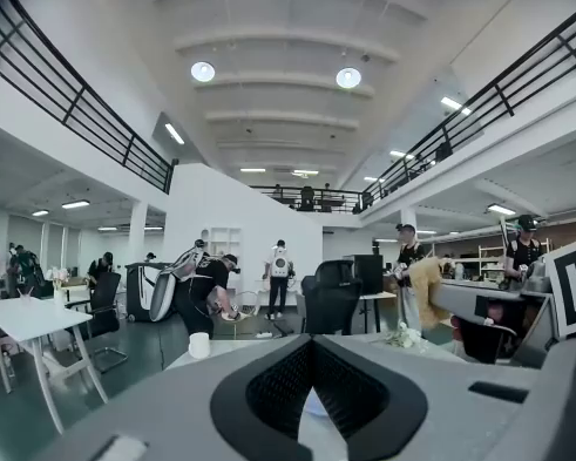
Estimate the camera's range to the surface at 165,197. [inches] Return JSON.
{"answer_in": 156.6}

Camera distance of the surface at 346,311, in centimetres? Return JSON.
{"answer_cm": 116.6}

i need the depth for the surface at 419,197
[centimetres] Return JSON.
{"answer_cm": 305.0}

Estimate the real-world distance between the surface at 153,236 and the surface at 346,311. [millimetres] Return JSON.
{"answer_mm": 5585}

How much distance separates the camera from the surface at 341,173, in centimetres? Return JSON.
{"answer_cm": 723.8}

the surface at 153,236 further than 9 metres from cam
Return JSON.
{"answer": false}

